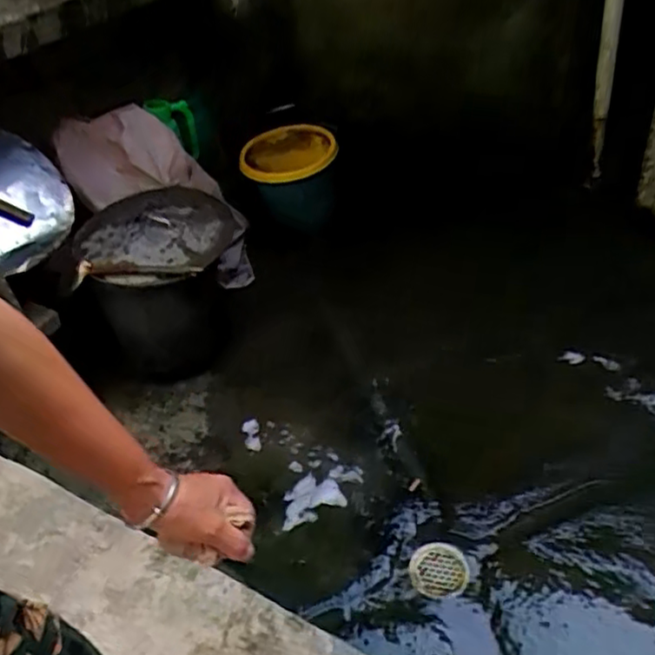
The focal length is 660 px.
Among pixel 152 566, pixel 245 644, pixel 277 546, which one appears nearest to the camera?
pixel 245 644

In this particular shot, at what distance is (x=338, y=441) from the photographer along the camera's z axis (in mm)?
1558

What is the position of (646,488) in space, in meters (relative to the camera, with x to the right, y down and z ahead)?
(0.647, 0.326, 1.346)

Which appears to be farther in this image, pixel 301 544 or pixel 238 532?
pixel 301 544

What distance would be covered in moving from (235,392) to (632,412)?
951 mm

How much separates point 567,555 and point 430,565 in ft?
0.867

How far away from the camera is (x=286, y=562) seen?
134.6 cm

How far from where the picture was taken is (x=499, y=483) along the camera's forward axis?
155.2 centimetres

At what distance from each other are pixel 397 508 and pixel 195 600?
1.592ft

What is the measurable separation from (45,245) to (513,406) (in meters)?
1.173

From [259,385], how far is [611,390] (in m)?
0.863

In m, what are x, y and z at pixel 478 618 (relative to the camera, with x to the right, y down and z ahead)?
(0.277, 0.536, 1.223)

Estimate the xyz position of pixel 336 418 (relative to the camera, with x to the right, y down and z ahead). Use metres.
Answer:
(0.022, 0.220, 1.609)

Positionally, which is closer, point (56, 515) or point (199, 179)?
point (56, 515)

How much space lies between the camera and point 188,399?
5.611ft

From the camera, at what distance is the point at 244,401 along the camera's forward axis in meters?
1.676

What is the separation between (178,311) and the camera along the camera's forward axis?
1.751 m

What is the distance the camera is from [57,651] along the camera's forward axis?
23.34 inches

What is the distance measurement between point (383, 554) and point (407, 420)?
15.46 inches

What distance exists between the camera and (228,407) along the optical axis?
1.675m

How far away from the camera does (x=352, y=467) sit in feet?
4.912

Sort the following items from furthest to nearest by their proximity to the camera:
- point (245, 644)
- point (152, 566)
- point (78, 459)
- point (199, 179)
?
point (199, 179) → point (152, 566) → point (245, 644) → point (78, 459)

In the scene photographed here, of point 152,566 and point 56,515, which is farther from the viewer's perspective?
point 56,515
